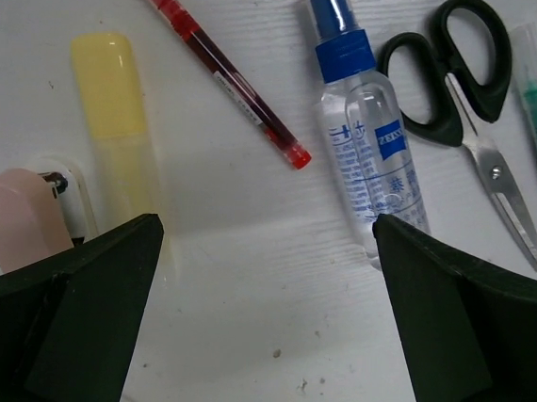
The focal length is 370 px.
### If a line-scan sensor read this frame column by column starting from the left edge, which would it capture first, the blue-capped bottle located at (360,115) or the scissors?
The blue-capped bottle

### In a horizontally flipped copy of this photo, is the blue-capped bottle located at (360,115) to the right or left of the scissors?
Right

